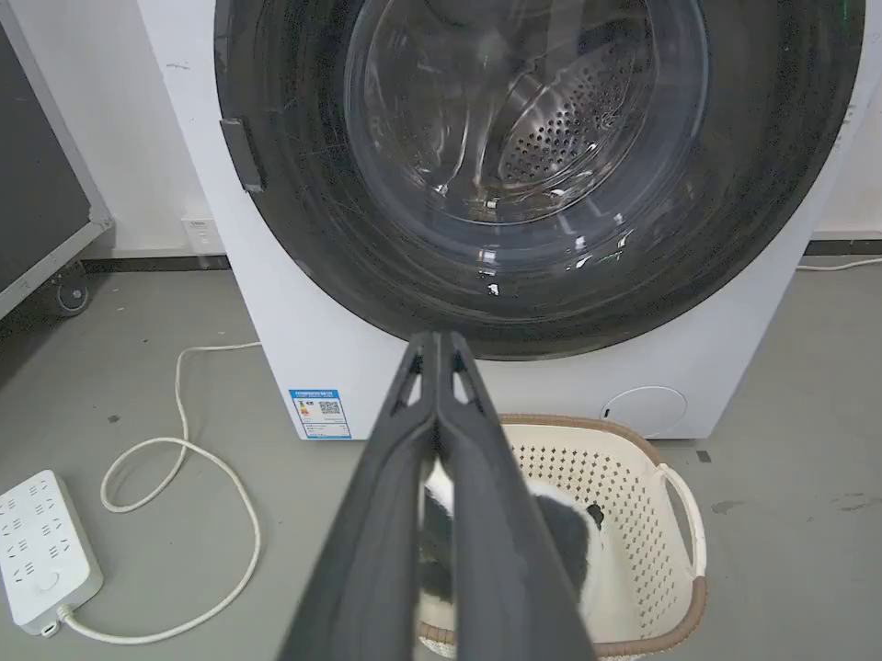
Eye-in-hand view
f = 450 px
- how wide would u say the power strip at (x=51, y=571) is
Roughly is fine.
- 11cm.
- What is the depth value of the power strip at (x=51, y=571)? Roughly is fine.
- 54cm.
